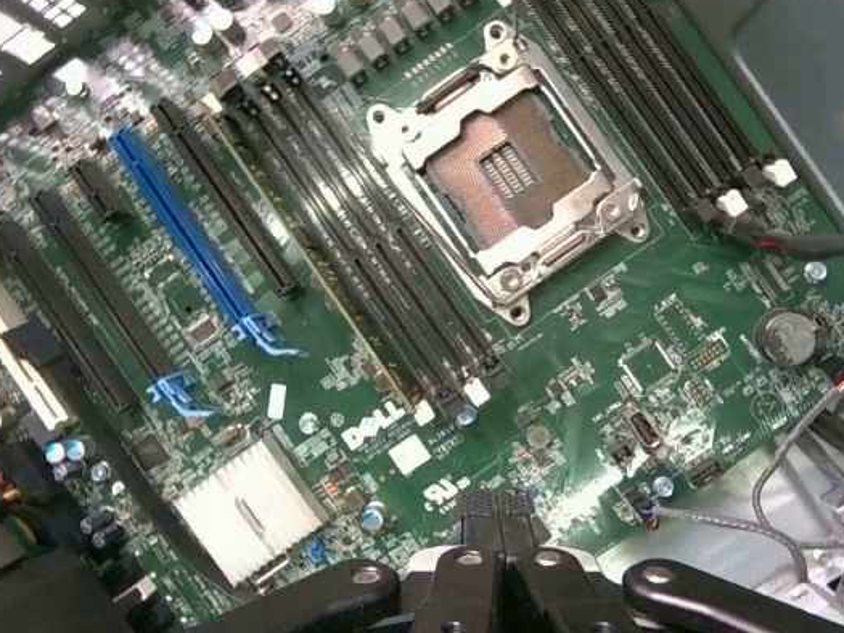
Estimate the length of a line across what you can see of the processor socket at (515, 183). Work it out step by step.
Physical span ~ 8.4 cm
Edge pixels: (443, 80), (570, 260)
Apparent span = sqrt((570 - 443)**2 + (260 - 80)**2) = 220 px
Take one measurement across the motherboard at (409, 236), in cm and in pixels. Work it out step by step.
Physical span ~ 31.1 cm
Edge pixels: (63, 484), (695, 32)
Apparent span = sqrt((695 - 63)**2 + (484 - 32)**2) = 777 px
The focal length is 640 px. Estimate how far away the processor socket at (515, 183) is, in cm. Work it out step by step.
Depth = focal length * physical span / apparent span = 640 * 8.4 / 220 = 24.4 cm
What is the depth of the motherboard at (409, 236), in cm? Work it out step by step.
Depth = focal length * physical span / apparent span = 640 * 31.1 / 777 = 25.6 cm
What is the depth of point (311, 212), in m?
0.251
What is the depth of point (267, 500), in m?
0.243
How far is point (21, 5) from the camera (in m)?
0.223
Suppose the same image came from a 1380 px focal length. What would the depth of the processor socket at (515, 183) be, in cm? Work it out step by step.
Depth = focal length * physical span / apparent span = 1380 * 8.4 / 220 = 52.7 cm
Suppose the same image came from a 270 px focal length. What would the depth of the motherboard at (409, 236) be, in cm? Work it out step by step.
Depth = focal length * physical span / apparent span = 270 * 31.1 / 777 = 10.8 cm
